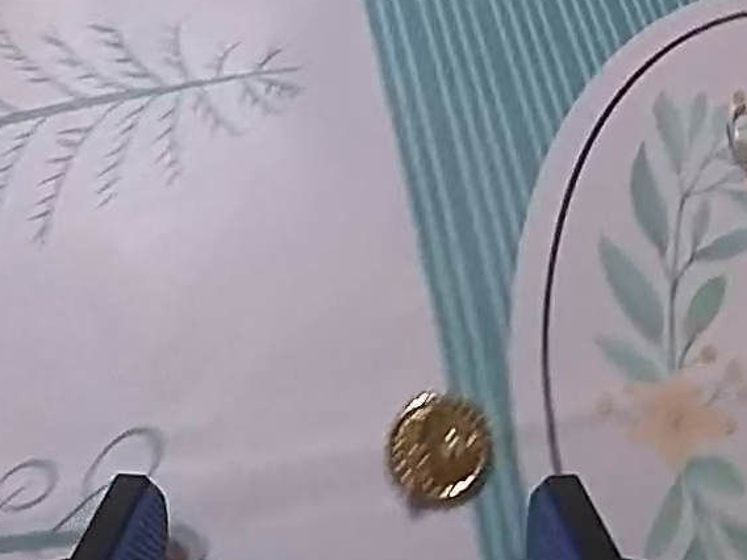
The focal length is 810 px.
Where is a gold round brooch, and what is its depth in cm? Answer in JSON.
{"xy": [439, 450], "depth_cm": 14.6}
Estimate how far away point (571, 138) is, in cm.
16.8
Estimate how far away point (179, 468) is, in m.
0.141
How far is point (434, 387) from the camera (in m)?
0.150
